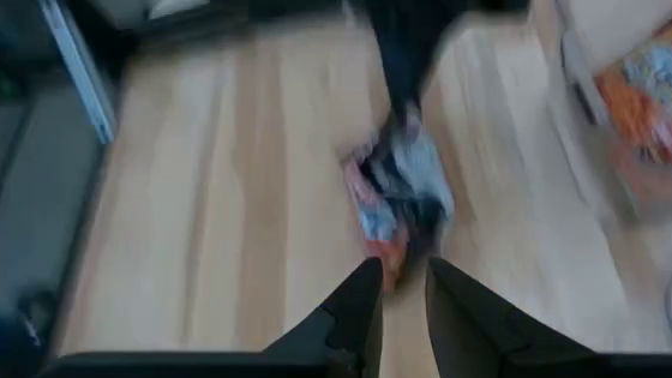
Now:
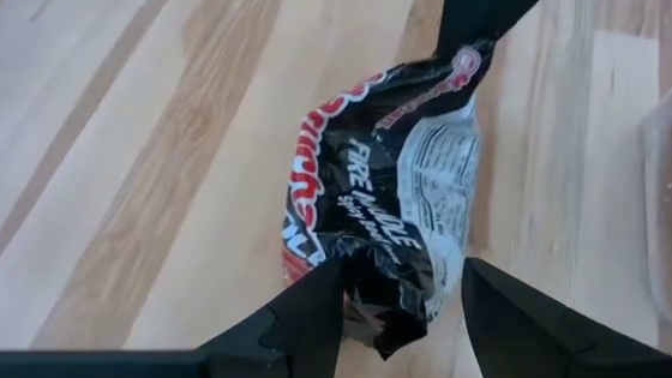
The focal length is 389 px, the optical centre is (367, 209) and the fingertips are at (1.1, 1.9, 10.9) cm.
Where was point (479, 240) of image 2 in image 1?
[459, 196]
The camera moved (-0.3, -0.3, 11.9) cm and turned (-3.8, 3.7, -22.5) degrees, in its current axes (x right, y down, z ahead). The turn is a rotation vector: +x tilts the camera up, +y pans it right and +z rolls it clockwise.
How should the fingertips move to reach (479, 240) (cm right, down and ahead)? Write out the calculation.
In image 1: (459, 196)
Lens distortion: small
With the camera's turn undone = (459, 196) rotated by (3.8, -3.7, 22.5) degrees = (437, 202)
Shift in x = 437 - 479 = -42 px
Pixels from centre = 437 - 367 = 70 px
Depth = (focal length * move right - pixels from centre * move ahead) / shift = (389 * (-0.3) - 70 * 11.9) / (-42) = (-116.7 - 833) / (-42) = -949.7 / (-42) = 22.6 cm
Right of the camera = (x - centre x) * depth / focal length = (479 - 367) * 22.6 / 389 = 6.5 cm
Down from the camera = (y - centre y) * depth / focal length = (240 - 209) * 22.6 / 389 = 1.8 cm
Offset = (right, down, depth) - fingertips = (6.5, 1.8, 22.6) - (1.1, 1.9, 10.9) = (5.4, -0.1, 11.7) cm
Would the fingertips close on that exact spot? no
